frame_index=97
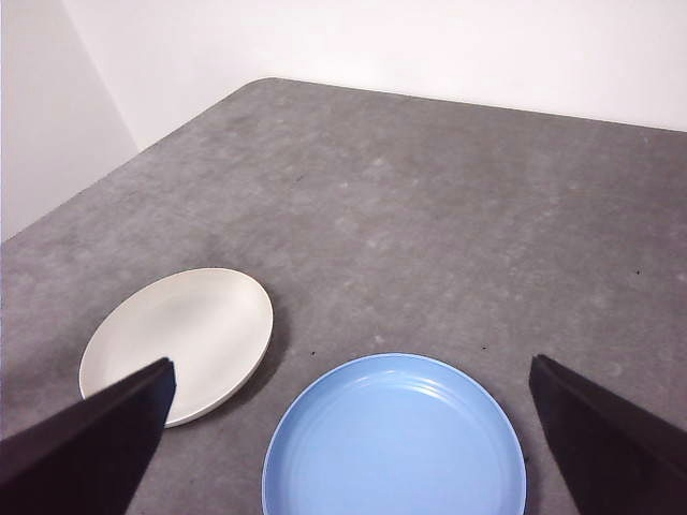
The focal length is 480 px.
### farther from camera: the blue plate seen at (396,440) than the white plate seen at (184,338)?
no

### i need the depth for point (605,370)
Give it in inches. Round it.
17 inches

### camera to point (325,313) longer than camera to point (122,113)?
no

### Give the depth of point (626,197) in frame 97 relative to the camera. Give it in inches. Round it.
23 inches

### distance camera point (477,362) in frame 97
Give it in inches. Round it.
18 inches

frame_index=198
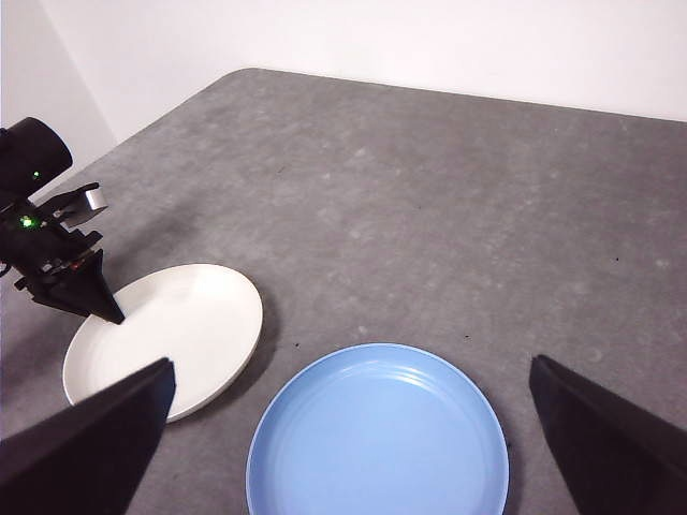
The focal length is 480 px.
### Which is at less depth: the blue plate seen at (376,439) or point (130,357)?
the blue plate seen at (376,439)

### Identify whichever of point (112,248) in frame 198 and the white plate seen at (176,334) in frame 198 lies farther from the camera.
point (112,248) in frame 198

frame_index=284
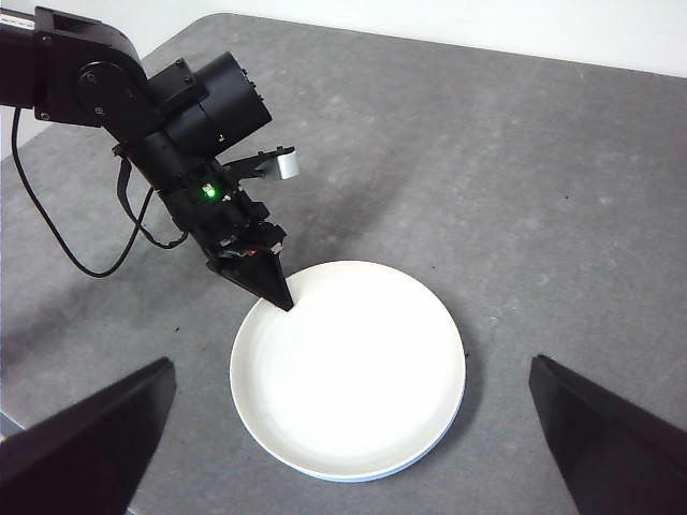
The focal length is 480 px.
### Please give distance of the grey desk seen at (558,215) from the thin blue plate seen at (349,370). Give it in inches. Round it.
12 inches

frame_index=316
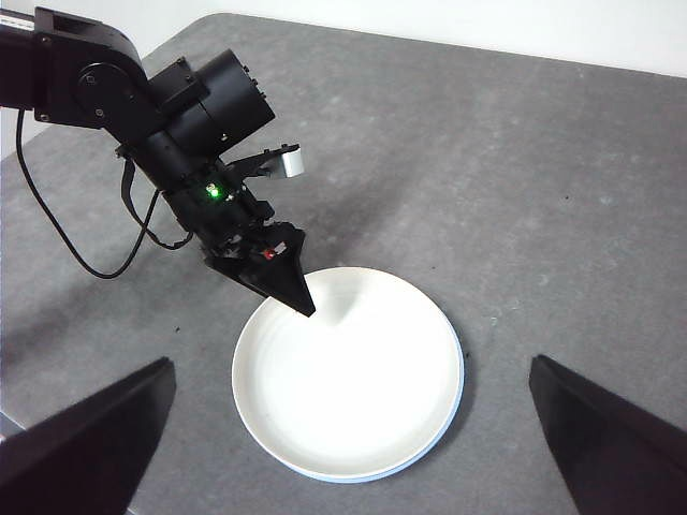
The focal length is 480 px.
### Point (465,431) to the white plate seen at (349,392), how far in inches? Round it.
4 inches

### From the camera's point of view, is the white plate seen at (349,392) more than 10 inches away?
yes

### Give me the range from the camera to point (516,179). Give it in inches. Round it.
23 inches

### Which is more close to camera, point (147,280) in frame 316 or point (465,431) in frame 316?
point (465,431) in frame 316

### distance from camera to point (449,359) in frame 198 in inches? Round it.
18 inches

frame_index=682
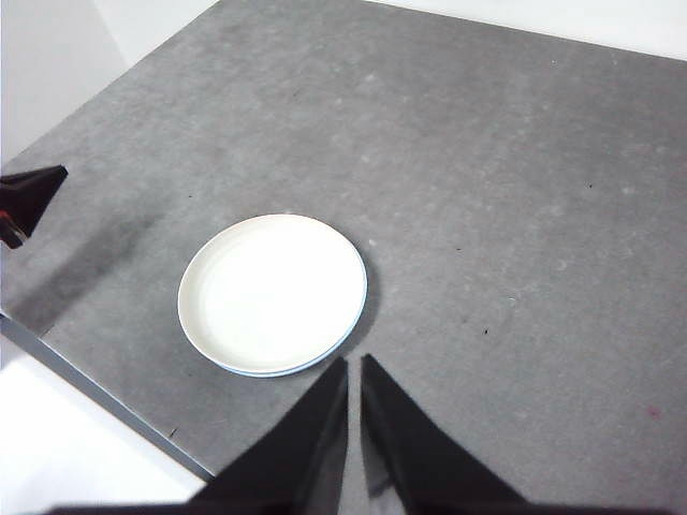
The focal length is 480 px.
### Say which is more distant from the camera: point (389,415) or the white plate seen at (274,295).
the white plate seen at (274,295)

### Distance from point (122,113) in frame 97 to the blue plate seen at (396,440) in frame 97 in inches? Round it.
54 inches

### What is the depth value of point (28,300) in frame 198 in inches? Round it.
23 inches

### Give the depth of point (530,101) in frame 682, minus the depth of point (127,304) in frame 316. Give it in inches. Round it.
6 inches

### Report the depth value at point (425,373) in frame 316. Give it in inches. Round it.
17 inches

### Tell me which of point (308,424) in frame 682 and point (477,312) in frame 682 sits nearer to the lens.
point (308,424) in frame 682

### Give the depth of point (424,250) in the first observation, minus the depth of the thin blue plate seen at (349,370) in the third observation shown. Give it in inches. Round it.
5 inches

